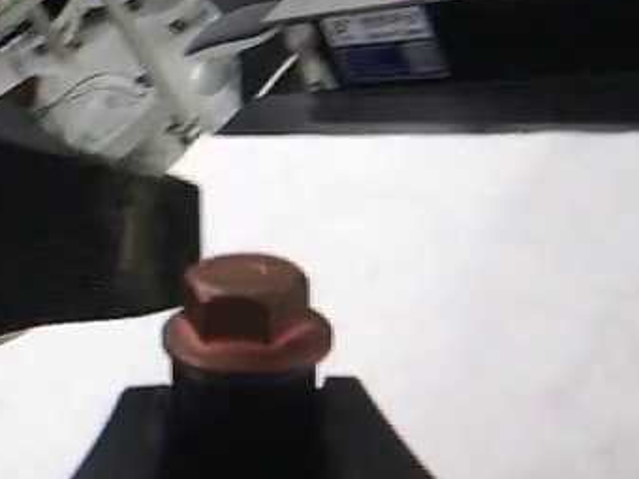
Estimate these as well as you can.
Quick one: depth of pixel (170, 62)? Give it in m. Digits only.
3.201

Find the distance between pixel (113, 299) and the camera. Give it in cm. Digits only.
18.9

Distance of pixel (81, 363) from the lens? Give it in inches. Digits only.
25.5

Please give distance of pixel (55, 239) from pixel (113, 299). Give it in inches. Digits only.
0.7

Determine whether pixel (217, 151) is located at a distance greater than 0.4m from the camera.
yes

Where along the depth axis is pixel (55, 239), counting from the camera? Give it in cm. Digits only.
18.5

